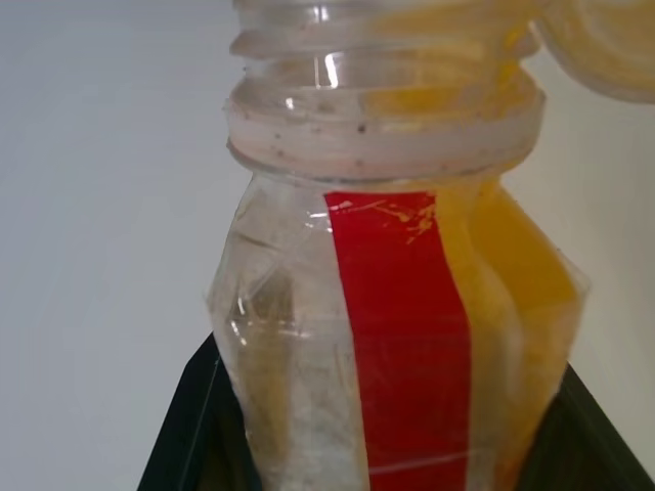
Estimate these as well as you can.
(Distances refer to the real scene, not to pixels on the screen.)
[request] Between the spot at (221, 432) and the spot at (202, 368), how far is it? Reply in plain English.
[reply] About 0.011 metres, straight-line.
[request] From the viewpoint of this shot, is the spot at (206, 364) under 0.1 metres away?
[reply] yes
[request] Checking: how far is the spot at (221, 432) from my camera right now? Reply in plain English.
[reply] It's about 0.064 metres away.
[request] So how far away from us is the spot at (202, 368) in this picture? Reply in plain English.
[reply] 0.068 metres, roughly.
